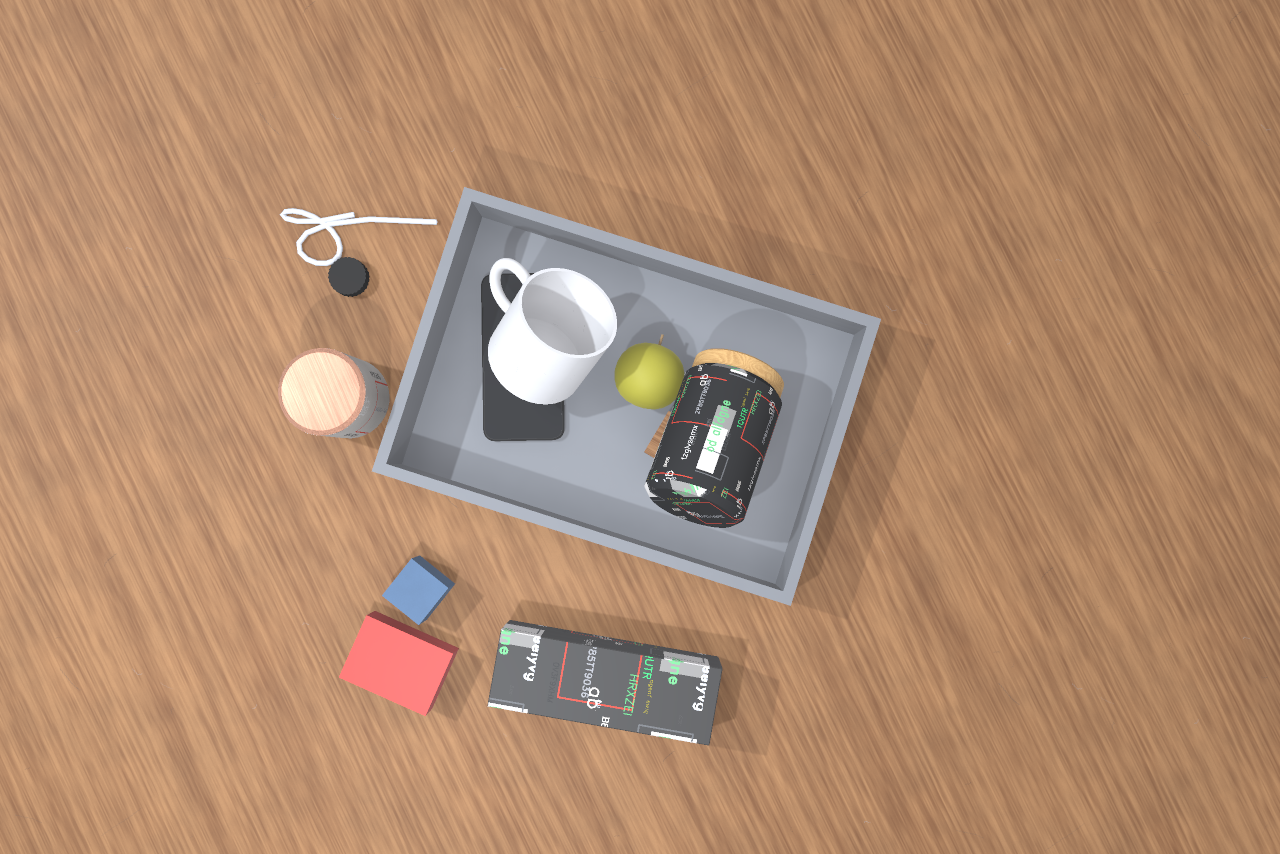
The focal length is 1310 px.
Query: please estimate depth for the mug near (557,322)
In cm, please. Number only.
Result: 118.7
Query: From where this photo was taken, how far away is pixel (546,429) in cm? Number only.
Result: 119.4
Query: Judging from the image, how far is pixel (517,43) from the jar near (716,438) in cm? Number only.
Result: 42.8
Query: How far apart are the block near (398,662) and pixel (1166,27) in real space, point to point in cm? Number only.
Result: 91.4
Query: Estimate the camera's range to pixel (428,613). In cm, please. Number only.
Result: 116.4
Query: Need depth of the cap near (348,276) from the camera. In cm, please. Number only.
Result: 119.6
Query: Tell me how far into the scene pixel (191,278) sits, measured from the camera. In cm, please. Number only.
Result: 121.3
